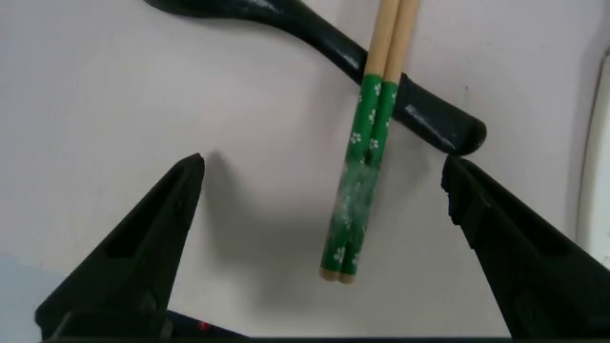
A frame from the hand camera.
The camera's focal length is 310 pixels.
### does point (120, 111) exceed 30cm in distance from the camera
no

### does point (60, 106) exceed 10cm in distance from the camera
yes

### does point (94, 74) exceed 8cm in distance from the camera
yes

